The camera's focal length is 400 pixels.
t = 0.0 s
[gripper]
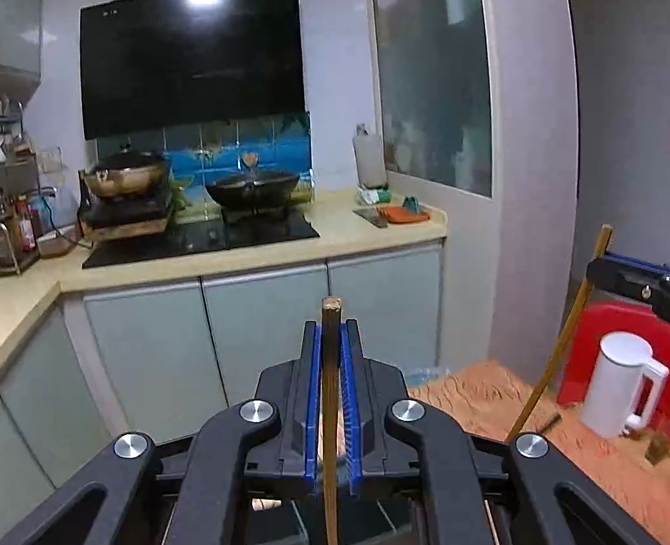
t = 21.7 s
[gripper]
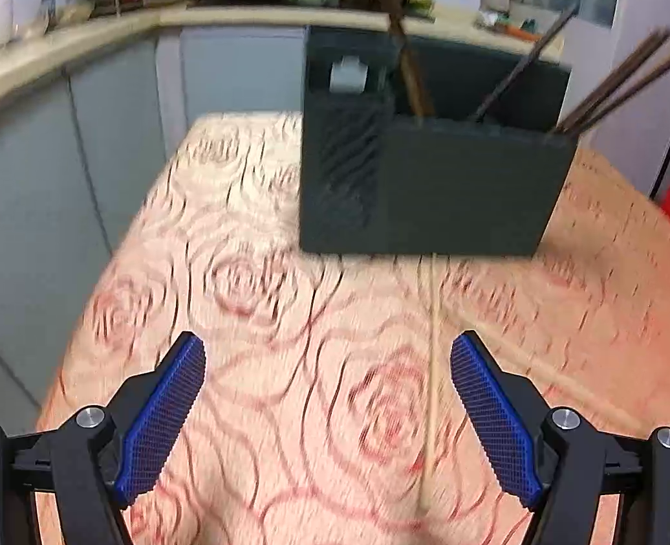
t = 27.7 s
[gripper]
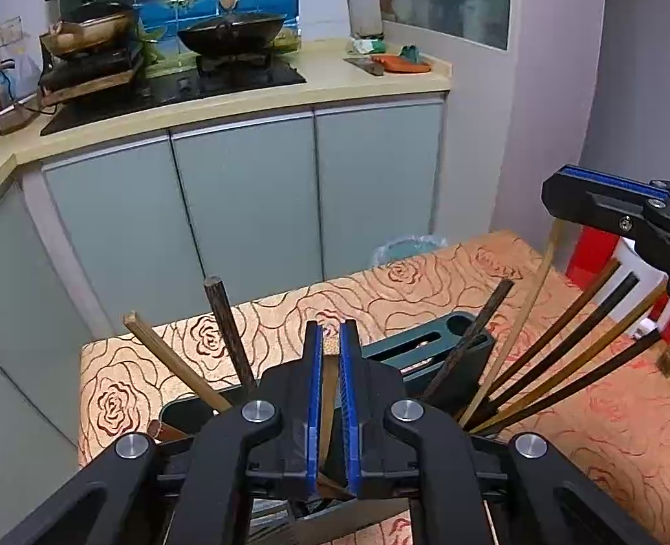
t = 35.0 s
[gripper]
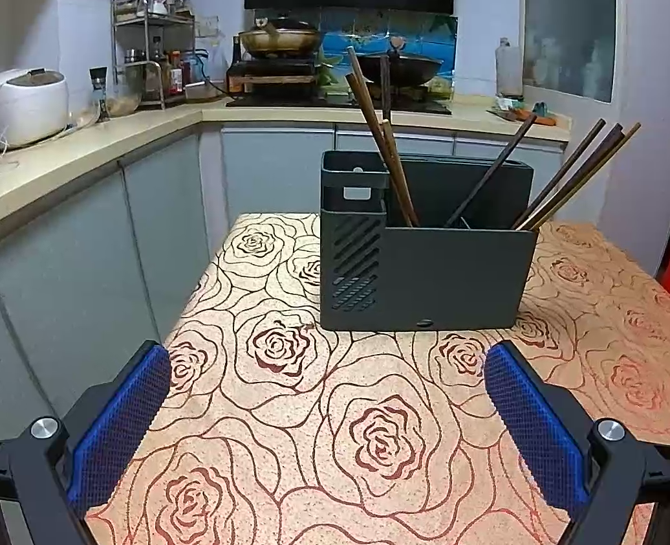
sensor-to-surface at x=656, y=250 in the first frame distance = 5.4 ft
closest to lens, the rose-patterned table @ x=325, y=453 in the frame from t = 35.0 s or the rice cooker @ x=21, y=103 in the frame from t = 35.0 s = The rose-patterned table
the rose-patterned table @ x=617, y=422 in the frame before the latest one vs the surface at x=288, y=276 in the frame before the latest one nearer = The rose-patterned table @ x=617, y=422 in the frame before the latest one
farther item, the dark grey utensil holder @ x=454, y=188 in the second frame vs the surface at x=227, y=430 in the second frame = The dark grey utensil holder @ x=454, y=188 in the second frame
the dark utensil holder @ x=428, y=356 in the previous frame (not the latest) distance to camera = 0.8 ft
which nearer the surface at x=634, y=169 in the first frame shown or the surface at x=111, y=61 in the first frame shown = The surface at x=111, y=61 in the first frame shown
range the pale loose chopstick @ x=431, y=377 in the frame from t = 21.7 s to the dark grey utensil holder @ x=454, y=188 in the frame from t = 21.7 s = 0.4 ft
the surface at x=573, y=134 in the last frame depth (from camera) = 3.4 ft
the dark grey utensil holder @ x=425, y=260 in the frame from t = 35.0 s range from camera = 1.2 ft
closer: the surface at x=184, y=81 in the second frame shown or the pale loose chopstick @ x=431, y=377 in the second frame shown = The pale loose chopstick @ x=431, y=377 in the second frame shown
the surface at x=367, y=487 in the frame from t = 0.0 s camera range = 0.2 ft
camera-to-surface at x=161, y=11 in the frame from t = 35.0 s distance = 3.8 ft
